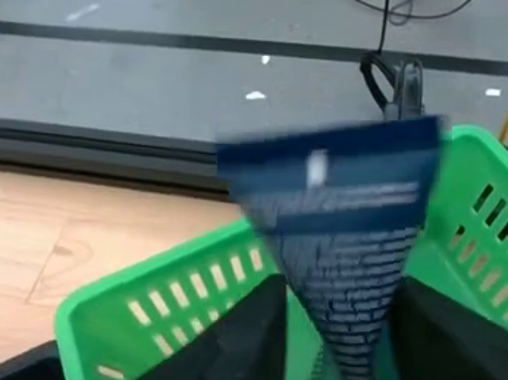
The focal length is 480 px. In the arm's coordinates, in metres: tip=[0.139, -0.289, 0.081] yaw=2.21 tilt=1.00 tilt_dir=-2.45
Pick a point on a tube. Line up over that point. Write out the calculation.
Tube: pixel (331, 244)
Going straight down, the gripper lands at: (335, 291)
Offset right in the picture ≈ -0.001 m
Offset up in the picture ≈ -0.006 m (measured in the arm's xy plane; from this camera angle, the point appears above the landing spot)
Picture right, in the arm's axes = (cos(yaw), sin(yaw)) = (cos(2.21), sin(2.21)) = (-0.597, 0.803)
Picture up, in the arm's axes = (-sin(yaw), cos(yaw)) = (-0.803, -0.597)
Move = offset right * picture right + offset up * picture up = -0.001 * (-0.597, 0.803) + (-0.006) * (-0.803, -0.597) = (0.005, 0.003) m
Goal = tip + move = (0.139, -0.289) + (0.005, 0.003) = (0.144, -0.286) m
Length of the move = sqrt(0.005^2 + 0.003^2) = 0.006 m
Lined up to begin with (within 0.02 m)? 0.006 < 0.02, so yes
